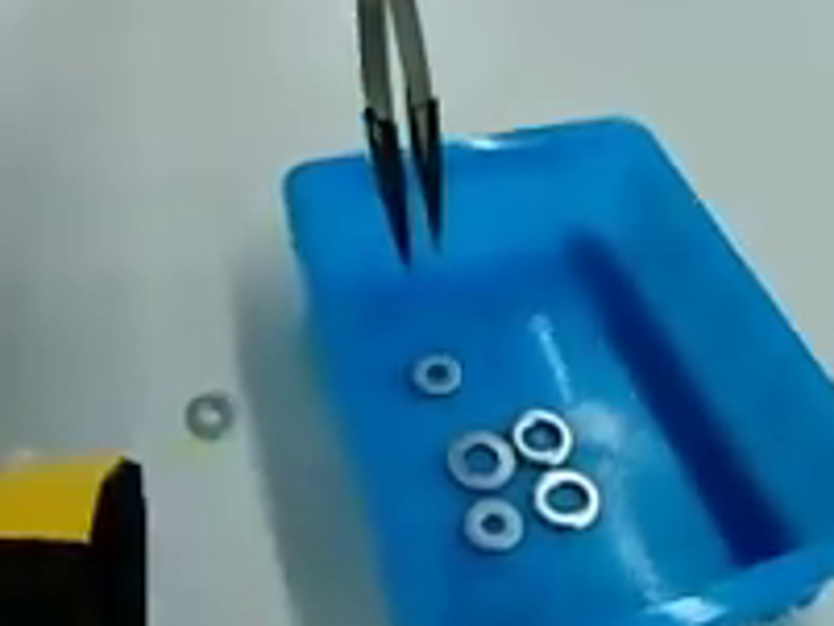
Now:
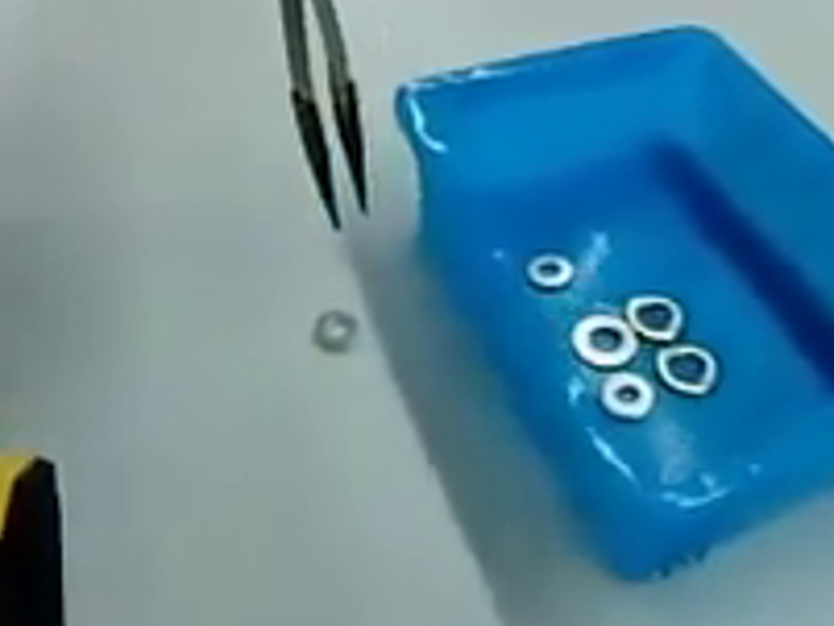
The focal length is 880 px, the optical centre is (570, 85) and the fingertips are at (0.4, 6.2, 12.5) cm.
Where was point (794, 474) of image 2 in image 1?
out of view
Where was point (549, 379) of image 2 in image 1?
[412, 501]
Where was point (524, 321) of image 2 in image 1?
[398, 431]
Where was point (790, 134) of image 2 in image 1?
[710, 254]
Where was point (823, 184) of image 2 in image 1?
[738, 316]
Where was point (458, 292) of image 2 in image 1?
[333, 390]
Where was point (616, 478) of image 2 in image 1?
[461, 622]
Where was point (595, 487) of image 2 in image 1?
out of view
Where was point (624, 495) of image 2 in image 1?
out of view
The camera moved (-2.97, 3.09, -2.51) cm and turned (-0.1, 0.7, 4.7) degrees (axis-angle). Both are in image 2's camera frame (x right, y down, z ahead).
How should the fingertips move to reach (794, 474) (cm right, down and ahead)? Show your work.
Same point in image 1: out of view, so can't triangulate
Depth ≈ 17.6 cm
Right of the camera ≈ 4.9 cm
Down from the camera ≈ 8.6 cm
From the fingertips = (right, down, depth) - fingertips = (4.9, 8.6, 17.6) - (0.4, 6.2, 12.5) = (4.5, 2.4, 5.1) cm
Between the fingers? no
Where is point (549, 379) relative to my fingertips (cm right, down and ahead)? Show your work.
Same point in image 1: (412, 501)
Lens distortion: too large to triangulate
Depth ≈ 20.1 cm
Right of the camera ≈ -0.5 cm
Down from the camera ≈ 7.0 cm
From the fingertips = (right, down, depth) - fingertips = (-0.5, 7.0, 20.1) - (0.4, 6.2, 12.5) = (-0.9, 0.8, 7.6) cm
Between the fingers? no
